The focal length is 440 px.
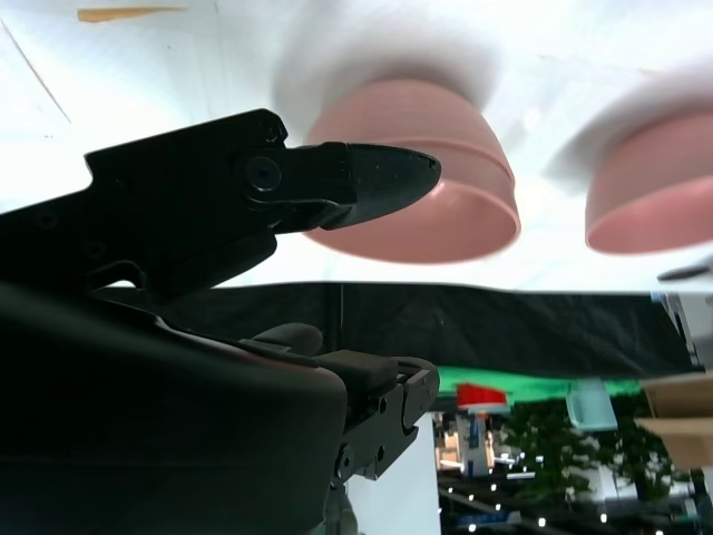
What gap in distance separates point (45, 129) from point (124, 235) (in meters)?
0.25

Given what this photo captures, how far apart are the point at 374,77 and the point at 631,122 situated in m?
0.17

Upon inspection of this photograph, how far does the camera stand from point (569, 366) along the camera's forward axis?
0.83m

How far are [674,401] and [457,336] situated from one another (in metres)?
1.40

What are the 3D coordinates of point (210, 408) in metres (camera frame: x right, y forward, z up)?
(-0.022, 0.065, -0.020)

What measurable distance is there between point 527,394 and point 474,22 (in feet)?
2.89

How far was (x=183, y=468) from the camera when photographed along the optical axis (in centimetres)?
6.2

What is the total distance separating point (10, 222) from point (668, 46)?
0.921 ft

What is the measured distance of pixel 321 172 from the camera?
10.0 centimetres

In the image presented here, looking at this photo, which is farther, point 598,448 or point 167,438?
point 598,448

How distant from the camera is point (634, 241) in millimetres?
324

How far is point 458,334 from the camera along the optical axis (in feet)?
2.65

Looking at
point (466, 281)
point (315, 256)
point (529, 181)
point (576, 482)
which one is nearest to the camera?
point (529, 181)

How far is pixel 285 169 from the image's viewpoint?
0.307 ft

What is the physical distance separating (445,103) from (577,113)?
10.9 cm

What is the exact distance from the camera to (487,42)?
0.21 meters

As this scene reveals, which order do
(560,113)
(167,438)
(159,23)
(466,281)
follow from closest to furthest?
(167,438) < (159,23) < (560,113) < (466,281)

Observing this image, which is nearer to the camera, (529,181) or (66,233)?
(66,233)

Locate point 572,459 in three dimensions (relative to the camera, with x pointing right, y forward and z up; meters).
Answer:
(1.603, 3.284, -1.426)

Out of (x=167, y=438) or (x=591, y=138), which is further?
(x=591, y=138)

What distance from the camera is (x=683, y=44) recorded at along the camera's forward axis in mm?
219

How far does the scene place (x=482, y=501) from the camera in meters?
5.55

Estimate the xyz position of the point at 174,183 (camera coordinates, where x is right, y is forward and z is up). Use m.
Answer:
(-0.033, 0.077, 0.015)
